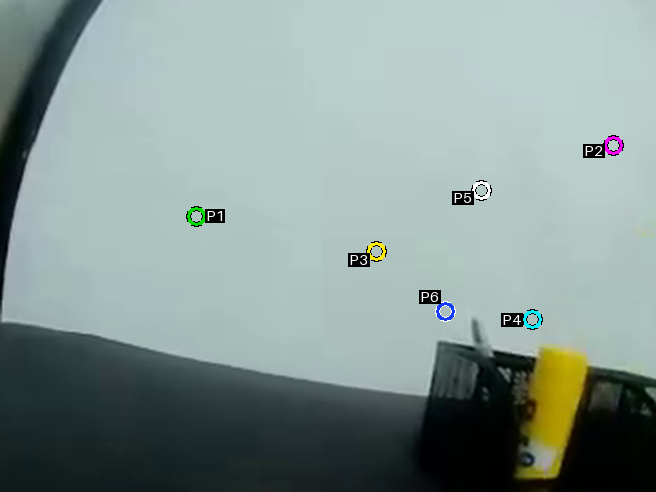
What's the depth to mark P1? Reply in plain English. It's about 23.1 inches away.
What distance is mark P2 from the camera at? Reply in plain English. 27.2 inches or so.
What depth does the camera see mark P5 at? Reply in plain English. Its depth is about 25.3 inches.
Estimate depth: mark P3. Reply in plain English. It's roughly 24.1 inches from the lens.
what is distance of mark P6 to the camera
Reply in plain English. 24.3 inches, roughly.
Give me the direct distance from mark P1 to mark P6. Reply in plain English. I'd say 15.6 inches.
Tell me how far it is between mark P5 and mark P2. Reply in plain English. Approximately 13.5 inches.
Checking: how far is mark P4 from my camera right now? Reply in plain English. That's 25.0 inches.
